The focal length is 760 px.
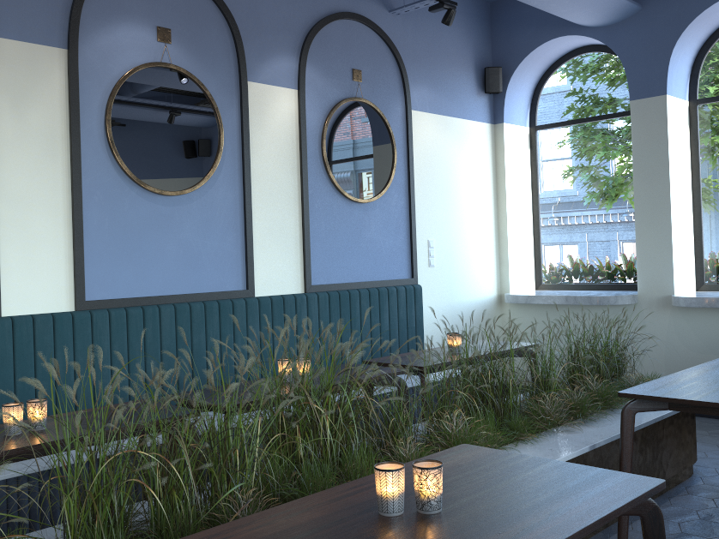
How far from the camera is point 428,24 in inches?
268

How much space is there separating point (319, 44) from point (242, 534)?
4668 mm

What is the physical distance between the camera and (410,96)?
6.58m

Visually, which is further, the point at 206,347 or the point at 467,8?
the point at 467,8

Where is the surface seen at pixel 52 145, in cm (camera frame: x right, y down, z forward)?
(-176, -71, 435)

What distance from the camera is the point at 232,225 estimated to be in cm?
524

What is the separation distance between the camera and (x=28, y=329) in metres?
4.17

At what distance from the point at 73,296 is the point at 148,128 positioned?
115 centimetres

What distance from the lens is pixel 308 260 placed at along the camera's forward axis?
5.71 m

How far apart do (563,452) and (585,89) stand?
481 centimetres

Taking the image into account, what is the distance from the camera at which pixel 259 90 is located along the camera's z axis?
17.8 feet

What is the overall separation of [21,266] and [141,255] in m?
0.74

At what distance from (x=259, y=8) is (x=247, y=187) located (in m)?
1.31

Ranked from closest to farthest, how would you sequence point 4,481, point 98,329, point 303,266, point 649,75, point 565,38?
point 4,481, point 98,329, point 303,266, point 649,75, point 565,38

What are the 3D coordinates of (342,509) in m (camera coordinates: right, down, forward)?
(-0.04, 0.62, 1.99)

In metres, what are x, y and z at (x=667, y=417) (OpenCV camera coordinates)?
(1.76, 0.85, 4.37)

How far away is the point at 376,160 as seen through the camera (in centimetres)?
628

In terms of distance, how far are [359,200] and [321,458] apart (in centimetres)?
341

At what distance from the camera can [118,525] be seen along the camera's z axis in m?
2.39

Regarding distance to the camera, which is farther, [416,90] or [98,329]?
[416,90]

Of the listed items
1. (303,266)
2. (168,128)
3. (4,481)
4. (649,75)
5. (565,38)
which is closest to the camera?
(4,481)

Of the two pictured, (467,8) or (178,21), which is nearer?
(178,21)

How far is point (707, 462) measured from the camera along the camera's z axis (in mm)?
4958
